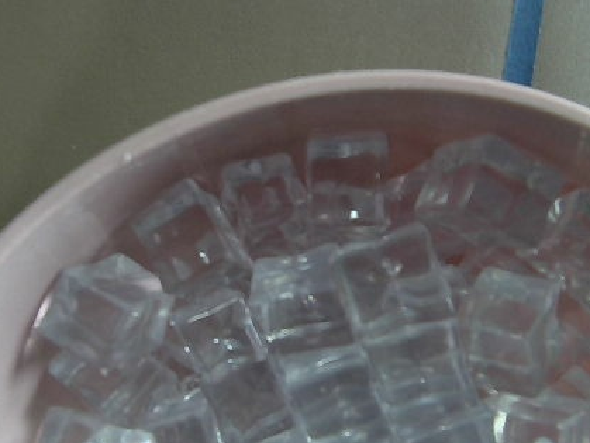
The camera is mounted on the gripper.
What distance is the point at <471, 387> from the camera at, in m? About 0.166 metres.
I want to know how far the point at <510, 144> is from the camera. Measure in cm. About 14.8 centimetres.
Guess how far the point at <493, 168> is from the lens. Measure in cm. About 15.2 centimetres.
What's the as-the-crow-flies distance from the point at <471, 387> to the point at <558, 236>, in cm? About 4.4 centimetres.
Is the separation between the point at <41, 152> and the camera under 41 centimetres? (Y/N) Y.
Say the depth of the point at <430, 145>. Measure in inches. About 6.3 inches.
